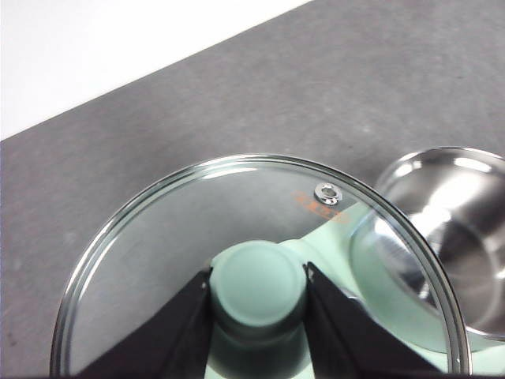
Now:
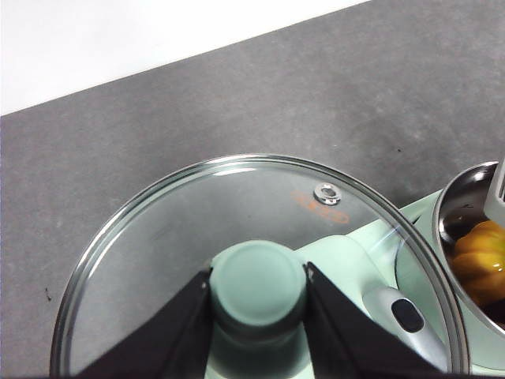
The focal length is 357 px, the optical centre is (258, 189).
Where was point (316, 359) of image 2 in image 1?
on the gripper
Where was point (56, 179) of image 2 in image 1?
[7, 224]
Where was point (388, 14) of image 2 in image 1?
[327, 14]
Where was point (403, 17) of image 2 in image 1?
[342, 15]
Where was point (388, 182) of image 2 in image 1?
hidden
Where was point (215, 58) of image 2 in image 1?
[159, 78]
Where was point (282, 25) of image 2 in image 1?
[223, 38]
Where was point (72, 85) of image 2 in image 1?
[15, 125]
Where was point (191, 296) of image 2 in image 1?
on the gripper
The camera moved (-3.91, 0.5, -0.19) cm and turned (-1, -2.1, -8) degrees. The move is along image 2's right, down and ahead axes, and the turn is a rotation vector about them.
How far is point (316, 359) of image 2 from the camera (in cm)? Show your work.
Match in image 1: it moves with the camera, so can't triangulate
Depth by eye ~ 10.1 cm
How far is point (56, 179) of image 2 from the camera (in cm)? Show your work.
Match in image 1: (7, 224)
Lens distortion: small
Without the rotation = (7, 224) rotated by (1, 2.1, 8) degrees = (24, 183)
Disparity in x = 24 - 56 = -32 px
Pixels from centre = 24 - 258 = -234 px
Depth = (focal length * move right - pixels from centre * move ahead) / disparity = (357 * (-3.91) - (-234) * (-0.19)) / (-32) = (-1395.87 - 44.46) / (-32) = -1440.33 / (-32) = 45.0 cm
